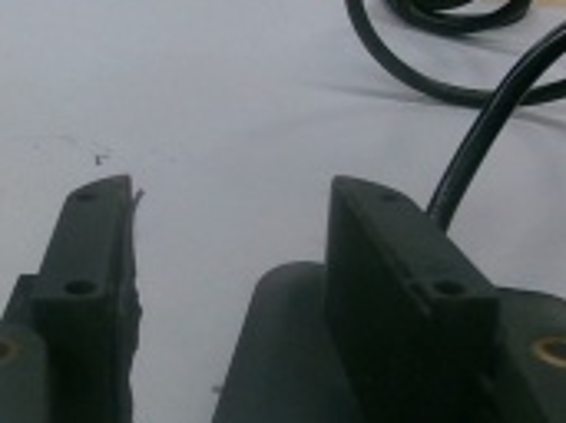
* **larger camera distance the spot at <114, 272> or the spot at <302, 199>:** the spot at <302, 199>
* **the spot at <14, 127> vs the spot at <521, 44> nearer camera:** the spot at <14, 127>
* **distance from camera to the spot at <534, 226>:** 250 mm
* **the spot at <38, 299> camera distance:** 74 mm
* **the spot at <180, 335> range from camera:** 205 mm
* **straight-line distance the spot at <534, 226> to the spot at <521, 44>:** 146 mm
